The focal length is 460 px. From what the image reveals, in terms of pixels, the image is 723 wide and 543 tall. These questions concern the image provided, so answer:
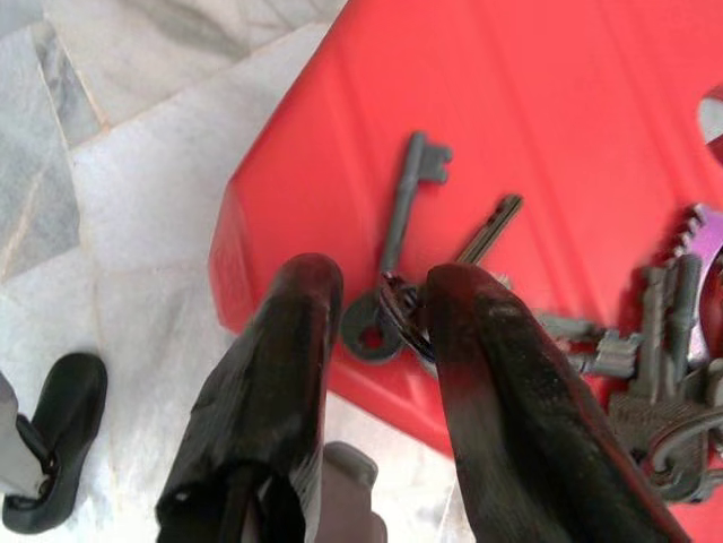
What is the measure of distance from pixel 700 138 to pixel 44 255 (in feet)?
2.179

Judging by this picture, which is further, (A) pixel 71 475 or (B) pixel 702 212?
(A) pixel 71 475

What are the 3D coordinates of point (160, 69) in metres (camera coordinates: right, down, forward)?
(-0.272, -0.274, 0.625)

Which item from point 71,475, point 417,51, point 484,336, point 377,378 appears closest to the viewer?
point 484,336

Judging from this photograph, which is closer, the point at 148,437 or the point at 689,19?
the point at 689,19

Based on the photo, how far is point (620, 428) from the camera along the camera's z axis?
0.388ft

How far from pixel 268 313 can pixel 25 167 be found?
2.245ft

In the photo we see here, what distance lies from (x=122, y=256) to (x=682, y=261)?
0.594 metres

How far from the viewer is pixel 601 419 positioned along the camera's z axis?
5.8cm

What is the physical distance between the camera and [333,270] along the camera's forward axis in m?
0.109

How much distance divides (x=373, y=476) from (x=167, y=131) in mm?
523

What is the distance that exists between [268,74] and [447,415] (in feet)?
2.089

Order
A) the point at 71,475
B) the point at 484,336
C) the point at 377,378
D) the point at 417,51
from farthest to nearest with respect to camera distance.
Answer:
the point at 71,475
the point at 417,51
the point at 377,378
the point at 484,336

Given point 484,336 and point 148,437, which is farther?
point 148,437

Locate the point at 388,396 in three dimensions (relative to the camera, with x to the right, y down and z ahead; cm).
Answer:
(0.7, 3.2, 11.7)

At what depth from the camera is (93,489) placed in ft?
1.735

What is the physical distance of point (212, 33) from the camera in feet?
2.090

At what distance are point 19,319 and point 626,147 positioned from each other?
2.169 feet

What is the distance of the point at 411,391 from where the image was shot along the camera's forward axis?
11.7 cm

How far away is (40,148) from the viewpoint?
600 millimetres

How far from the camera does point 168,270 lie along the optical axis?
0.573m

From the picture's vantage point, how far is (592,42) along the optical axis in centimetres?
14.3

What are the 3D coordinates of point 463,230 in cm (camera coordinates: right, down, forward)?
(2.9, -1.1, 12.9)
